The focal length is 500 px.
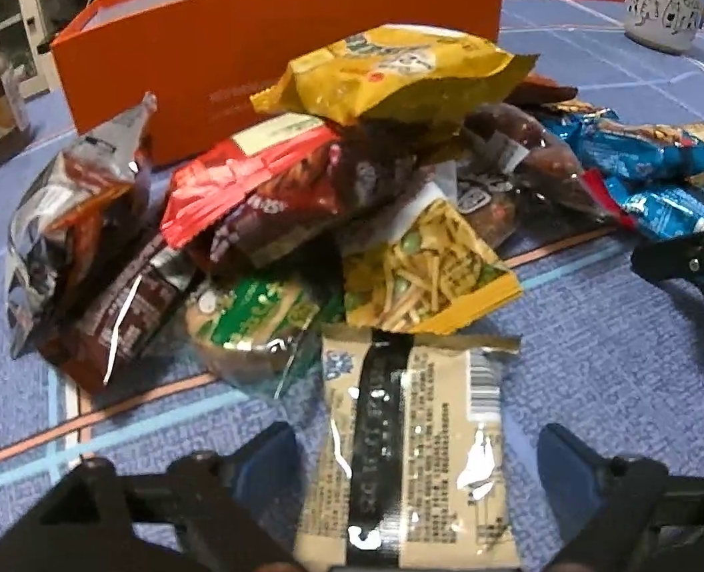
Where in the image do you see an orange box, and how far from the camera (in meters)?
[278,34], 0.259 meters

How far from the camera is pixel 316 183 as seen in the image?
0.154 meters

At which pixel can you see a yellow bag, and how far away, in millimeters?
(398, 67), 169 millimeters

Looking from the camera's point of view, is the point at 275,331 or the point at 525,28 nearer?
the point at 275,331

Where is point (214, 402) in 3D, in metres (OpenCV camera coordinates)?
(-0.051, 0.042, 0.175)

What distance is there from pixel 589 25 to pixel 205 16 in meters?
0.485

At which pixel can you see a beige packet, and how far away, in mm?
(411,435), 137 mm

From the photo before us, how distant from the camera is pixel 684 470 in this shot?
0.135m

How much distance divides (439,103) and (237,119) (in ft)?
0.508

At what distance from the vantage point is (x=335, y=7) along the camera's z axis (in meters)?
0.258

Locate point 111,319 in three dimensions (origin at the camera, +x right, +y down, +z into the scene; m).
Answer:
(-0.091, 0.011, 0.171)

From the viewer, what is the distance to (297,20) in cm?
25.7

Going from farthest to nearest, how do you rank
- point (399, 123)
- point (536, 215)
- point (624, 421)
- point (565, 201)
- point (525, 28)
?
point (525, 28)
point (536, 215)
point (565, 201)
point (399, 123)
point (624, 421)

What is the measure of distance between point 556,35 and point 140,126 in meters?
0.443

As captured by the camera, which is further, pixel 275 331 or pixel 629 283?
pixel 629 283

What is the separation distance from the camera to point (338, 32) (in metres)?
0.269

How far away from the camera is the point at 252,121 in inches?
11.45

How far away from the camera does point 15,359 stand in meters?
0.199

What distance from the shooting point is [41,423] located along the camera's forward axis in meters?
0.173
